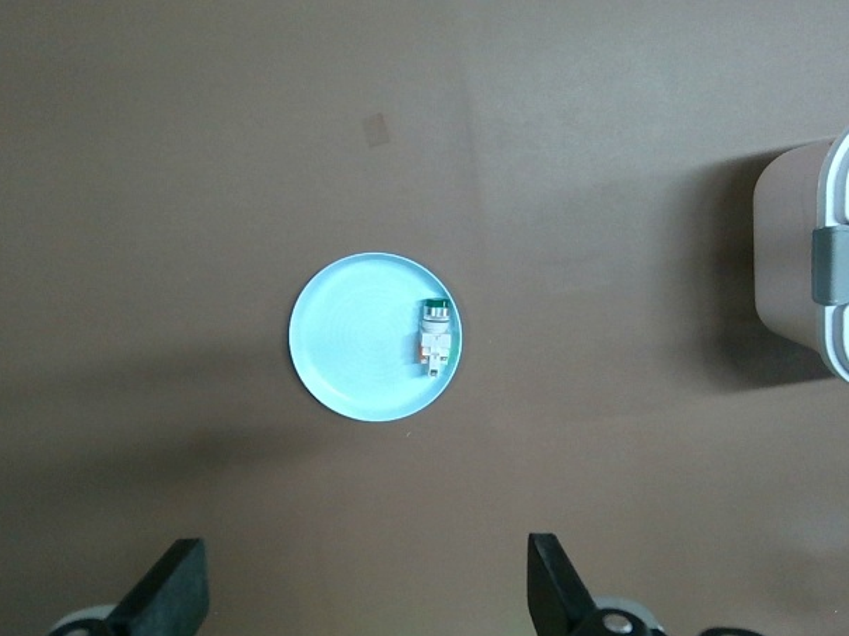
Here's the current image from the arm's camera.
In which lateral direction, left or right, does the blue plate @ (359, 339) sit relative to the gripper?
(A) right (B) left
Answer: B
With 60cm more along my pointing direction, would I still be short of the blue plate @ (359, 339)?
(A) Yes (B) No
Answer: B
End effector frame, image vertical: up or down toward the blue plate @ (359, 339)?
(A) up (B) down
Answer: A
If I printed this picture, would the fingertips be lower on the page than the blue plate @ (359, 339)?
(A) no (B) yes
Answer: B
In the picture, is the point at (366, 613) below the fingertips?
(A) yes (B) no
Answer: A
